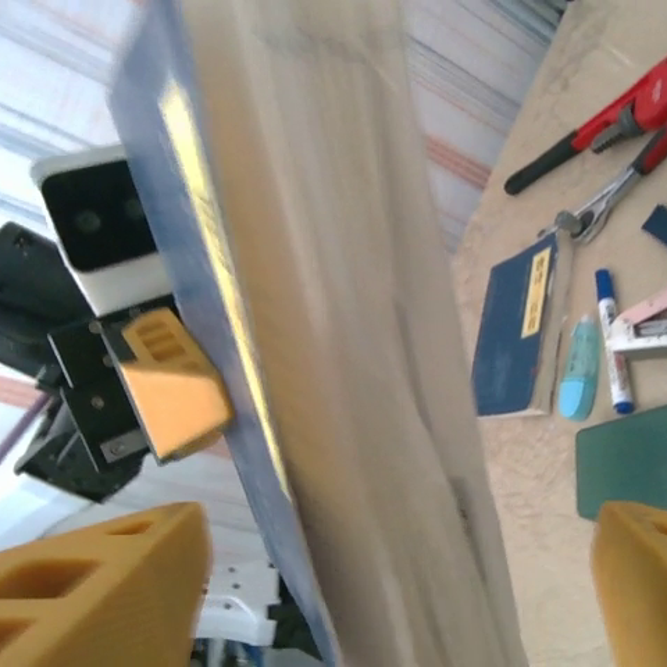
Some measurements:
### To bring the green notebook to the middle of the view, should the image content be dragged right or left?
left

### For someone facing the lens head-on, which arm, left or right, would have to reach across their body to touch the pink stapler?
right

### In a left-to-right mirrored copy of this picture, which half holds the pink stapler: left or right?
left

